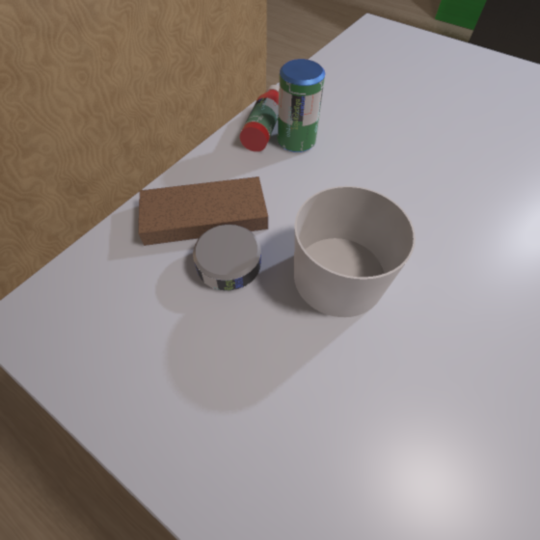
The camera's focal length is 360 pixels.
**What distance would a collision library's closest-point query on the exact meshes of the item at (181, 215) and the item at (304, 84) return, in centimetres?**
approx. 10 cm

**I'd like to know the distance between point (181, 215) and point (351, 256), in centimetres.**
approx. 23 cm

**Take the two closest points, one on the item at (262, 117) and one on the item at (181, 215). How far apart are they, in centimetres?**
approx. 8 cm

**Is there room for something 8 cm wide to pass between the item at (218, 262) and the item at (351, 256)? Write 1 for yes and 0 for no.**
0

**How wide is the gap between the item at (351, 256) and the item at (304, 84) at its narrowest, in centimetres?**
approx. 18 cm

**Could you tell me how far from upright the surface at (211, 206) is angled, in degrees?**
approx. 90°

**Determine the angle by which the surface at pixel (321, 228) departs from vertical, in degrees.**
approx. 3°

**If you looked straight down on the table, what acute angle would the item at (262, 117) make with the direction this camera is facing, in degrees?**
approx. 14°

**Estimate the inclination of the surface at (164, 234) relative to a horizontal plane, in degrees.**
approx. 88°

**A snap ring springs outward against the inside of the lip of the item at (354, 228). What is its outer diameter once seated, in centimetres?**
approx. 12 cm

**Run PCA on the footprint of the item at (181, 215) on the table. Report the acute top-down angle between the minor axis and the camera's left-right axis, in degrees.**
approx. 79°

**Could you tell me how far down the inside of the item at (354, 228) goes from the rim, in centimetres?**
approx. 9 cm

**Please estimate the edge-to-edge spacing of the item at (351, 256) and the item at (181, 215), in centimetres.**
approx. 6 cm

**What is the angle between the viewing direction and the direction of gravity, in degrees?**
approx. 33°

